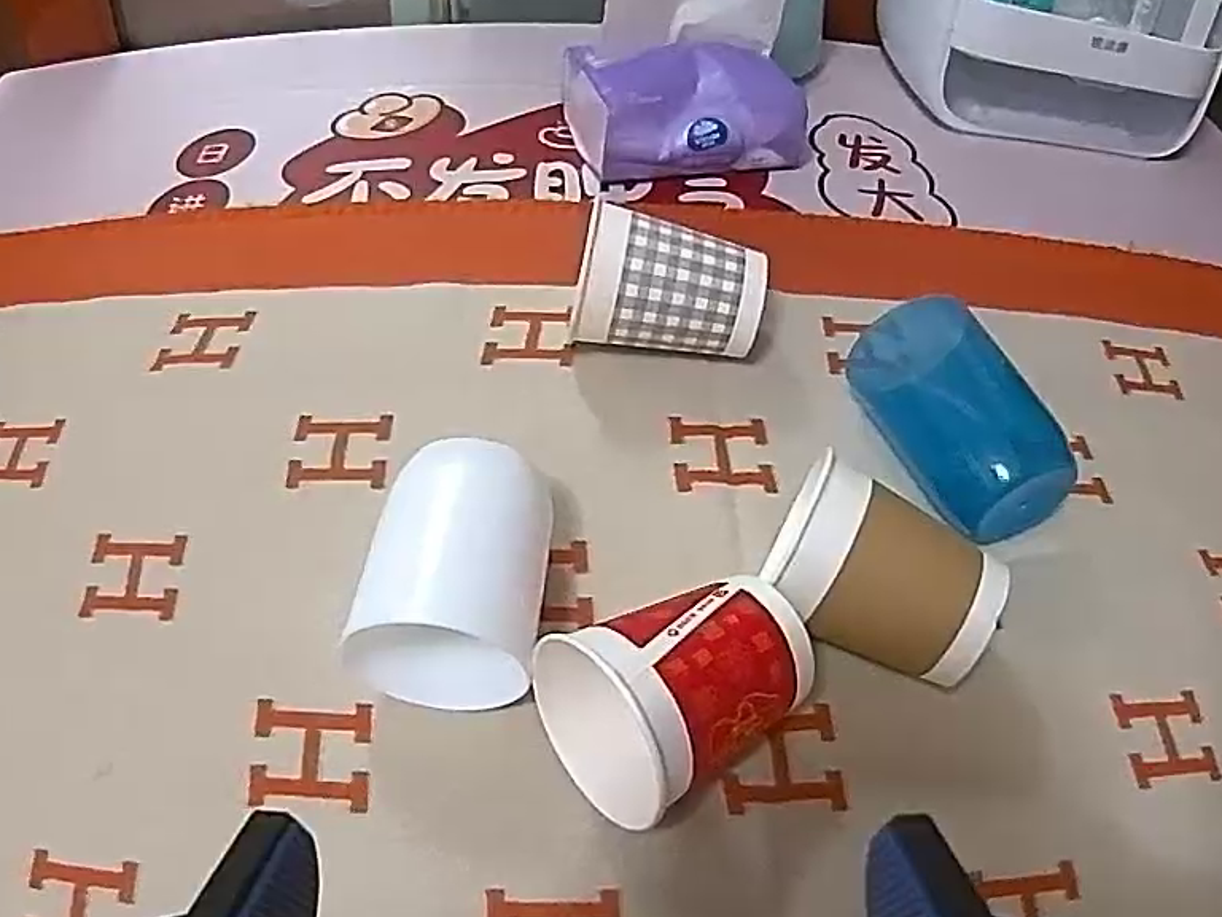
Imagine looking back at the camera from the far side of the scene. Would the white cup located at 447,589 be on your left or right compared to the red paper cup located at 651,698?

right

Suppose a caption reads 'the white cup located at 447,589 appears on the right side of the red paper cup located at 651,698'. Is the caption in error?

yes

